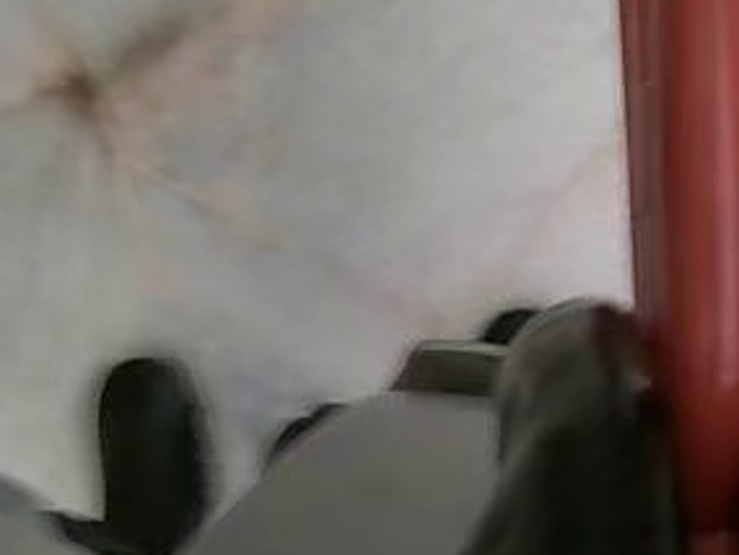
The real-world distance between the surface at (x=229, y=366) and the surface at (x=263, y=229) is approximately 9 cm.
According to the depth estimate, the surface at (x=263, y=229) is 64 cm from the camera.
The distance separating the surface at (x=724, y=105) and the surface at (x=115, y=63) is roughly 61 cm.
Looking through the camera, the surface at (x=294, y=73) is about 62 cm away.
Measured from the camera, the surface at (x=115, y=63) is 65 cm away.
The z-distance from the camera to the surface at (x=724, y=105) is 7 cm.
